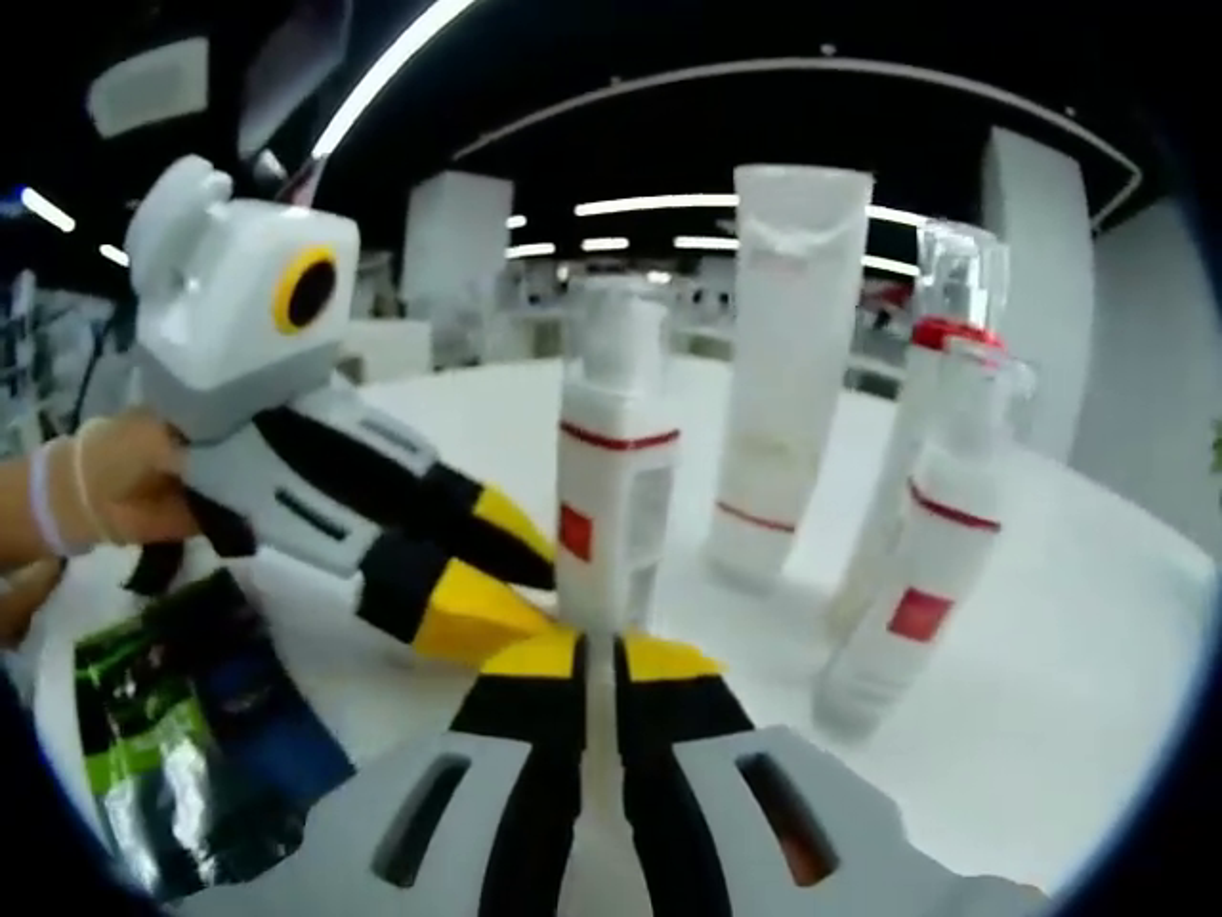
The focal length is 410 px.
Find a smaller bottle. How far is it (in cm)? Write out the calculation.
Pixel: (617, 457)
Opposite edges: (558, 452), (676, 459)
Span in pixels = sqrt((676 - 558)**2 + (459 - 452)**2) = 118 px
True span ~ 3.0 cm
Depth = focal length * true span / span in pixels = 410 * 3.0 / 118 = 10.4 cm
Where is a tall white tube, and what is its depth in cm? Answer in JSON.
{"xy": [799, 211], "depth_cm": 12.6}
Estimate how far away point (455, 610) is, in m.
0.10
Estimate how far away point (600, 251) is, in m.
4.79
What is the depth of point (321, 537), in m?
0.09
